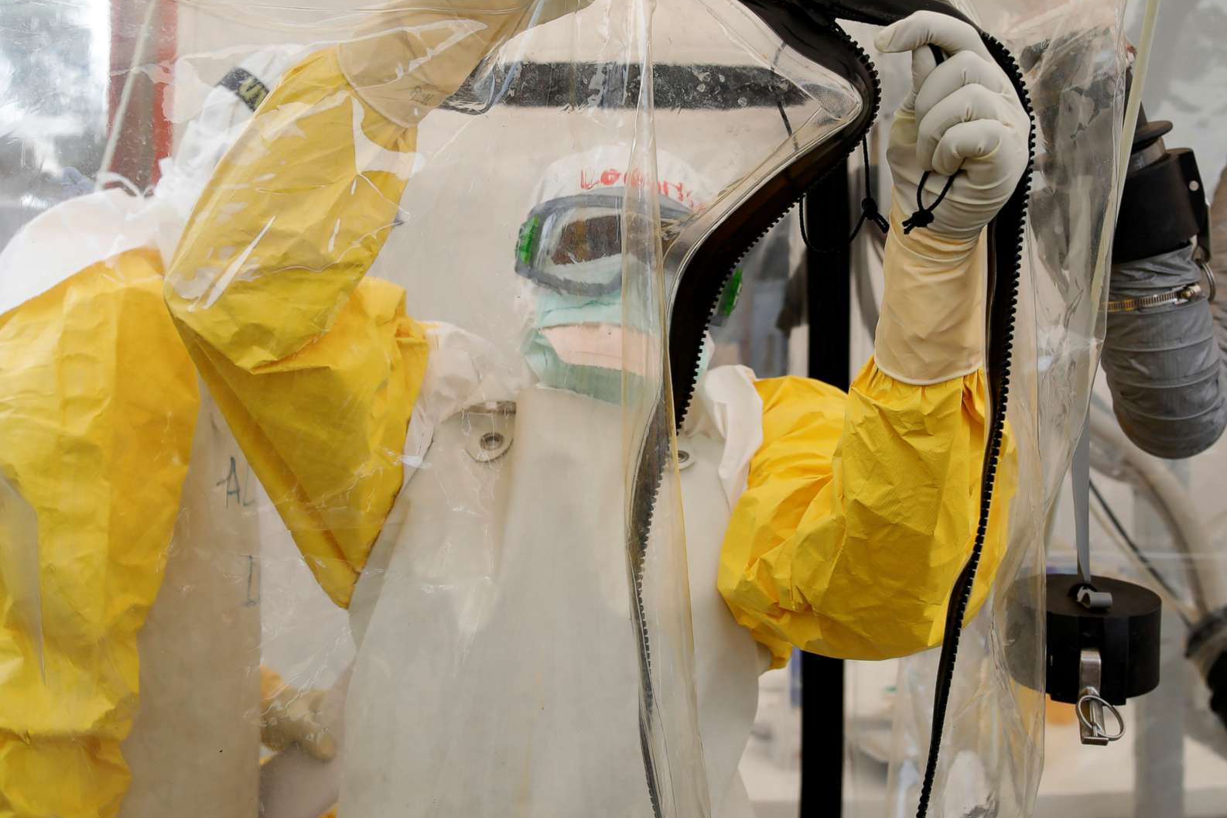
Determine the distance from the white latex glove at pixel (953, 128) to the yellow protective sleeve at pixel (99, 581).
69.7 centimeters.

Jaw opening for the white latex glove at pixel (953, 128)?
10.2 centimeters.

